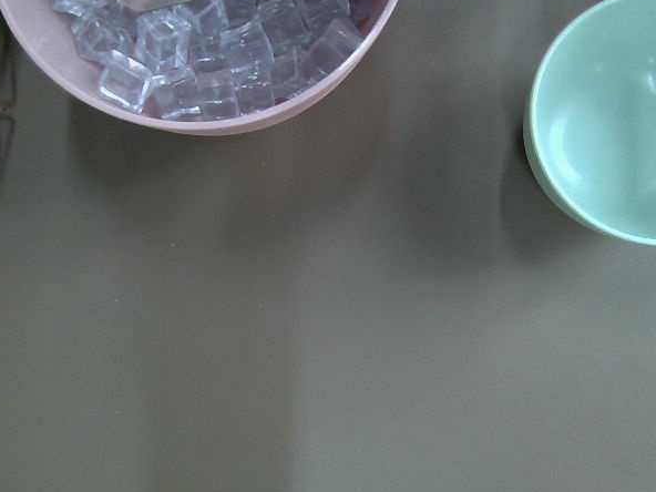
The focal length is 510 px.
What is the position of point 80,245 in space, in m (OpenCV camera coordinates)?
(-0.157, 0.000, 0.323)

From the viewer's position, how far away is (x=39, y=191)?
0.325m

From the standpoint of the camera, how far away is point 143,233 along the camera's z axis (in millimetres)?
323

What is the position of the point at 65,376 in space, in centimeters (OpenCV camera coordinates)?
(-16.4, 8.2, 31.8)

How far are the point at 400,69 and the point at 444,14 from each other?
0.046m

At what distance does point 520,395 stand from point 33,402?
30.2 cm

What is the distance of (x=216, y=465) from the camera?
12.41 inches

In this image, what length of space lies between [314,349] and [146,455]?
0.123 metres

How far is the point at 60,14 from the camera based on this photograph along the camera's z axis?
26.7 centimetres

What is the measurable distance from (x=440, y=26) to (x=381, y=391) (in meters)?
0.234

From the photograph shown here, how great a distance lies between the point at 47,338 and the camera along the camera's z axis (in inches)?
12.59

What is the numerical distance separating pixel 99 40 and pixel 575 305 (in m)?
0.315

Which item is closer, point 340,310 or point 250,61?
point 250,61

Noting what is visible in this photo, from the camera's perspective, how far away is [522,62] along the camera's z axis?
328mm

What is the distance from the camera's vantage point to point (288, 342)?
31.9 cm

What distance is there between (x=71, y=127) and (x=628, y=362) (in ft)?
1.245

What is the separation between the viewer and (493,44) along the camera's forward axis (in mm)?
328

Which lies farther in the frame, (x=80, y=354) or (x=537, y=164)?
(x=80, y=354)

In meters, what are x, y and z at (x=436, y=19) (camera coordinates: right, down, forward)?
(0.069, -0.145, 0.329)

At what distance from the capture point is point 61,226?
323 millimetres
